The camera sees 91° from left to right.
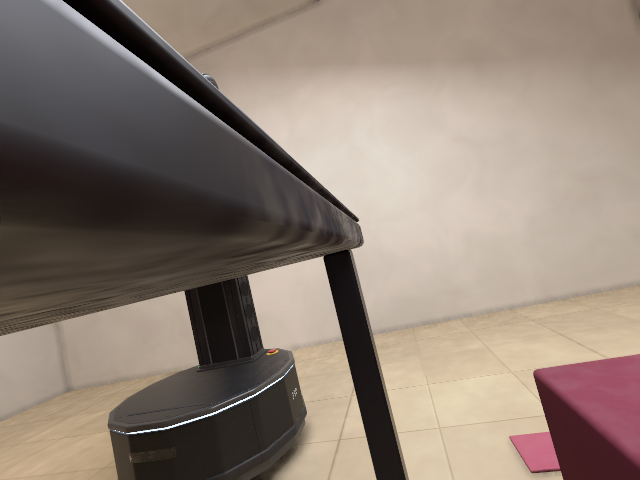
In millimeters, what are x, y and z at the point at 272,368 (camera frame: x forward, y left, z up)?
(1014, 152, -412)

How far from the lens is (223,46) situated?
8.050 feet

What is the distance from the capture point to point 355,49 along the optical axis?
7.288ft

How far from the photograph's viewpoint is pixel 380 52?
218.2 cm

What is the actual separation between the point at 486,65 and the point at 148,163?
250.3 centimetres

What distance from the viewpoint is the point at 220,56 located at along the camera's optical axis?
8.061ft

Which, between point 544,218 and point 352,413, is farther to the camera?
point 544,218

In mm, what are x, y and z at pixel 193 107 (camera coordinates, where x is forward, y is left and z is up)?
(99, 40, 41)

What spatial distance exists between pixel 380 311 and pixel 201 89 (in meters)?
2.14

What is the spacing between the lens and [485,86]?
2.03m

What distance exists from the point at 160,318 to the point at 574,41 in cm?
340.6

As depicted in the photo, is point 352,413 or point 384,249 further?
point 384,249

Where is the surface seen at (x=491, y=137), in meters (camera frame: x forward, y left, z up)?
(2.010, -1.090, 0.651)

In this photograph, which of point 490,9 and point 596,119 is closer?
point 596,119

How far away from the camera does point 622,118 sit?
6.087 feet

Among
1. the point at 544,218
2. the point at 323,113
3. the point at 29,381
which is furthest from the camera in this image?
the point at 29,381

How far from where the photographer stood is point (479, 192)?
2.02 m

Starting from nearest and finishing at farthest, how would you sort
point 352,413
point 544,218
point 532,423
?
1. point 532,423
2. point 352,413
3. point 544,218

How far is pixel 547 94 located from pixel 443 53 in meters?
0.69

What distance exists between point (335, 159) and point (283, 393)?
165.9 cm

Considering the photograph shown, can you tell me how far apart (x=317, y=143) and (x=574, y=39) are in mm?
1686

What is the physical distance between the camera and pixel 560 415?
459mm

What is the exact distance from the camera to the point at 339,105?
2.23 meters
